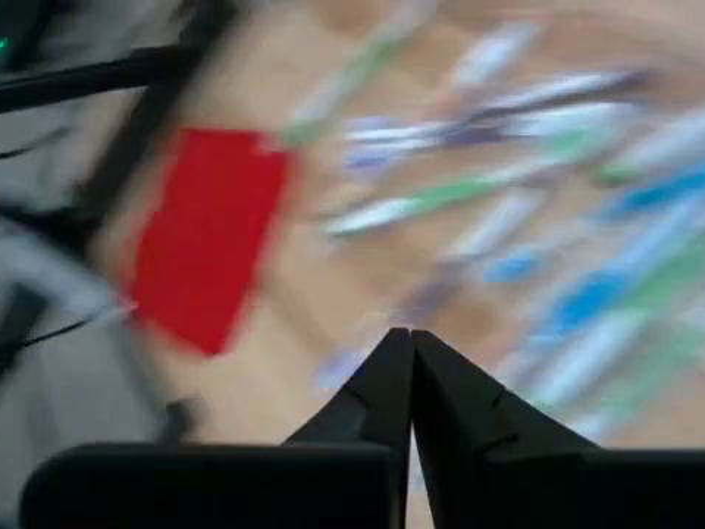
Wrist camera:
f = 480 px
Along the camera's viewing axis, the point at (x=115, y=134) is 54 cm out.
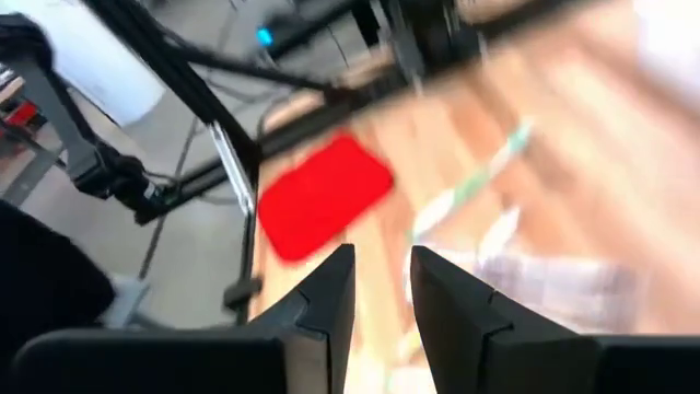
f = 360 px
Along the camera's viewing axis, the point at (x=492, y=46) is 55 cm out.
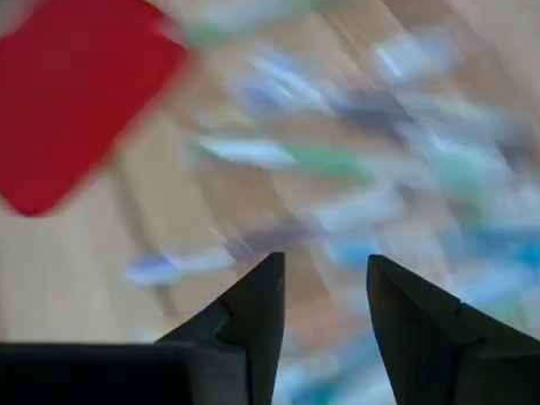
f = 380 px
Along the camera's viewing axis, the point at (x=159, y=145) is 28 cm out.
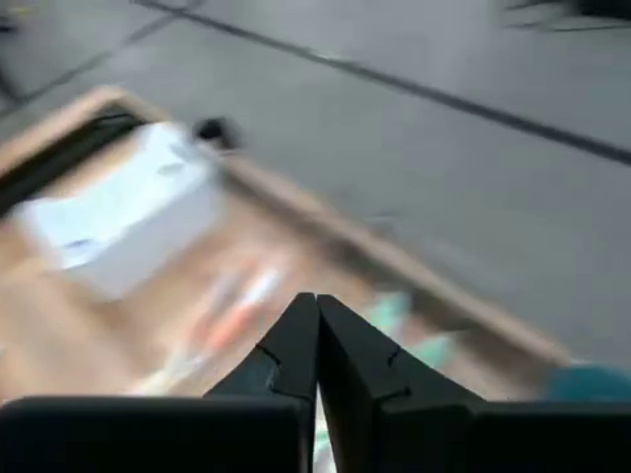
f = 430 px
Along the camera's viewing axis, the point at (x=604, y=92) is 181 cm out.
